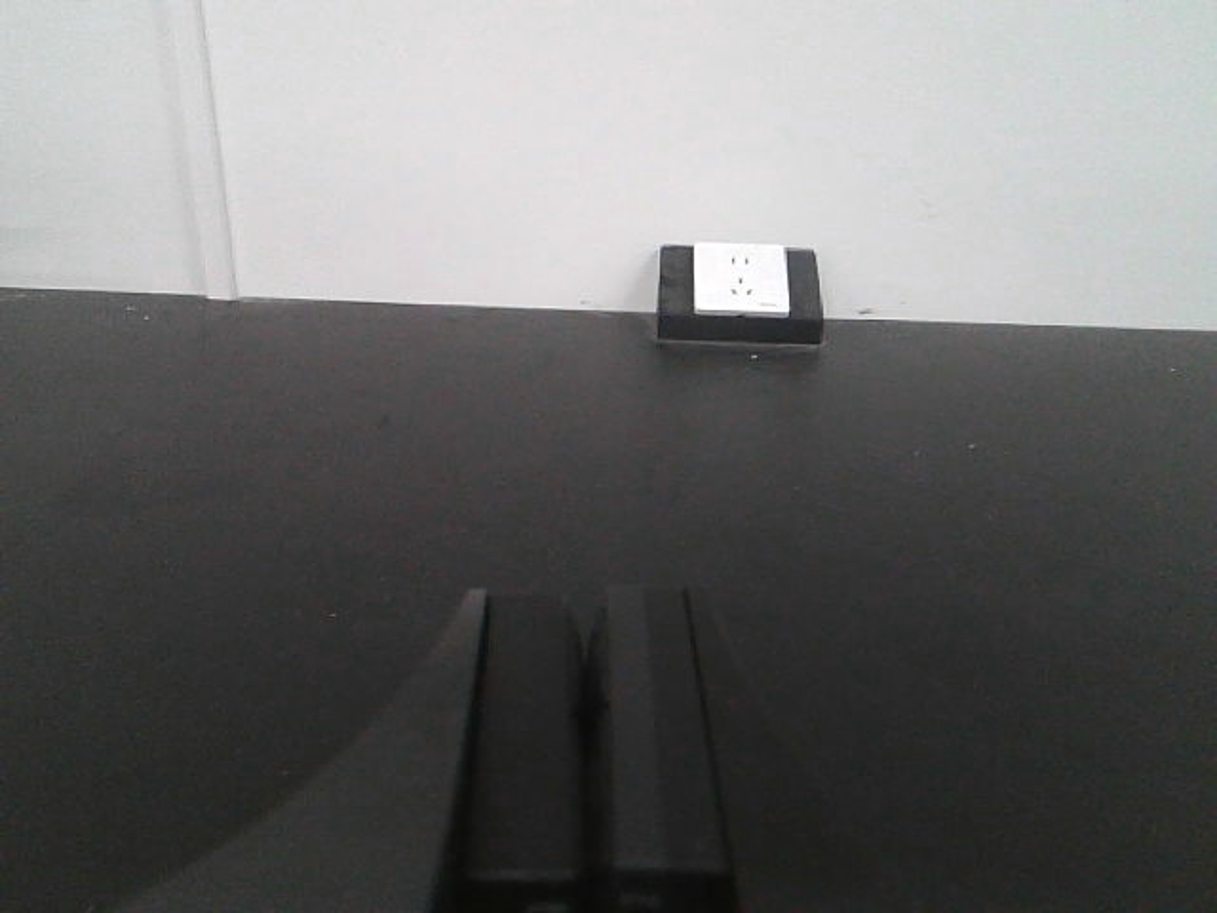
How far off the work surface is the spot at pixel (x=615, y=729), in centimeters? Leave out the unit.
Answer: 18.9
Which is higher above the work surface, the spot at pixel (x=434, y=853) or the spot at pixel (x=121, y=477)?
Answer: spot at pixel (x=434, y=853)
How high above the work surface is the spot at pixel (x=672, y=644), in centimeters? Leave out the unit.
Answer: 18.9
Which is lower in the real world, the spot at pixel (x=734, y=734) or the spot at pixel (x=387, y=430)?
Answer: spot at pixel (x=387, y=430)
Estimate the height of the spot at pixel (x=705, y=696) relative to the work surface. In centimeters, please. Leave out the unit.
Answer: 18.9
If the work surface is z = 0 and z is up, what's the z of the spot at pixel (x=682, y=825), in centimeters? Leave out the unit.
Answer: 19.0
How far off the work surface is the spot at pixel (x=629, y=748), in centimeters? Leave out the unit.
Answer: 19.0
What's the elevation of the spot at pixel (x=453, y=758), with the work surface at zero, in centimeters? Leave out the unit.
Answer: 19.1
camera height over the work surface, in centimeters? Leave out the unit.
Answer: 25.0
